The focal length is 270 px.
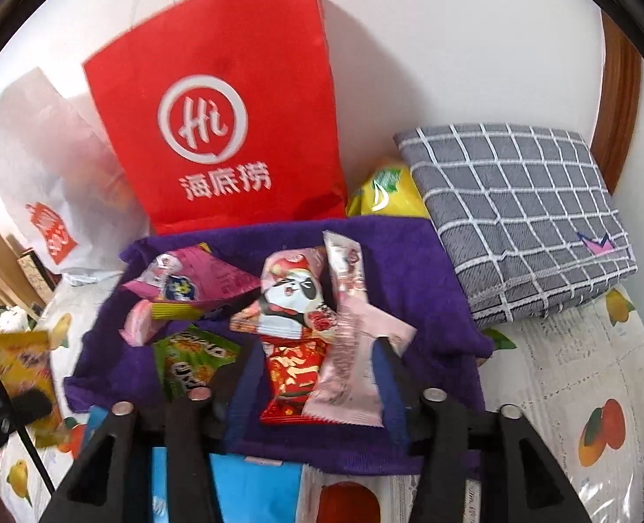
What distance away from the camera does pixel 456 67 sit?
0.231 m

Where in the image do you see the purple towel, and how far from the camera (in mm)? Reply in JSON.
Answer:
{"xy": [400, 261], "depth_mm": 227}

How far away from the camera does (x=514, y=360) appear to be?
166 millimetres

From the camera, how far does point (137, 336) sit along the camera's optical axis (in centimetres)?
20.1

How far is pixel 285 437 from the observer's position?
14.7 cm

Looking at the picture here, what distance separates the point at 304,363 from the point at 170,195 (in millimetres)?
220

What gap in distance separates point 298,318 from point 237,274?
0.076 metres

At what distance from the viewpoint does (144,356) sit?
201mm

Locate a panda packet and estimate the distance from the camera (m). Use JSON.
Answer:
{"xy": [295, 300], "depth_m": 0.174}

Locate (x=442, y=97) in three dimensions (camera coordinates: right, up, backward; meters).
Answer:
(0.148, 0.202, -0.262)

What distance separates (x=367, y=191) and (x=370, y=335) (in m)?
0.158

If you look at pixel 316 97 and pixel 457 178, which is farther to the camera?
pixel 457 178

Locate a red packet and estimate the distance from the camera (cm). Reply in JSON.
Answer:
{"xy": [295, 370], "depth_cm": 16.3}

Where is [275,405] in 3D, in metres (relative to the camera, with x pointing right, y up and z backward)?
(-0.029, -0.091, -0.152)

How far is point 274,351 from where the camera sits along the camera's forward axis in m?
0.178

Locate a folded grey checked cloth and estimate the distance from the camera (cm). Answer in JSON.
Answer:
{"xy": [518, 212], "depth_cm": 22.7}

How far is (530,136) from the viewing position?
0.812ft

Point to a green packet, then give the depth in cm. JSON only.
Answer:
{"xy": [194, 357], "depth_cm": 16.2}

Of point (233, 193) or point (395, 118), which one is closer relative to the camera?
point (233, 193)

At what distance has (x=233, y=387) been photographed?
0.253 feet

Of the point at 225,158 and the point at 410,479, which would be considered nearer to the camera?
the point at 410,479

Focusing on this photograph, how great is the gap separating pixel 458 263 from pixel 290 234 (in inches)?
6.18

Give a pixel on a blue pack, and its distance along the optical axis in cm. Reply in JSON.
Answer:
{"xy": [255, 493], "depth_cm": 8.5}
